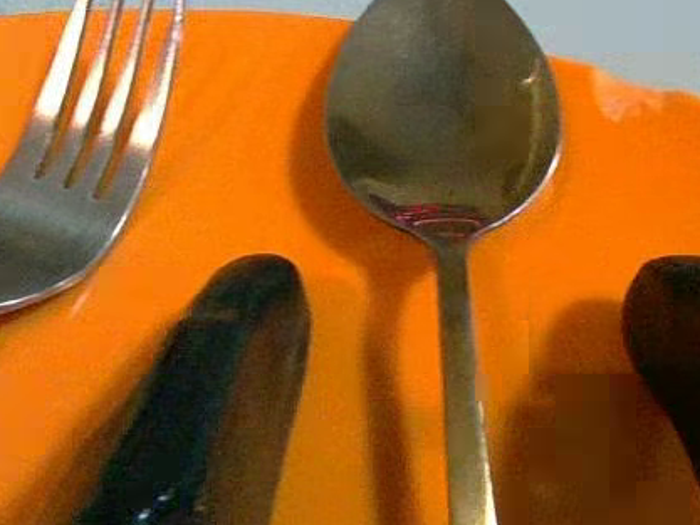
| the fork @ (44, 217) depth from viewpoint | 0.120 m. |
| the surface at (517, 212) to the fork @ (44, 217) straight line | 0.080 m. |
| depth at the surface at (244, 34) | 0.138 m. |
| measured distance the surface at (244, 34) to the surface at (474, 101) | 0.052 m. |
| distance camera to the surface at (74, 309) | 0.117 m. |
| true distance the surface at (74, 309) to the surface at (26, 291) | 0.008 m. |
| the surface at (26, 291)-the surface at (679, 475) closer to camera | The surface at (679, 475). |
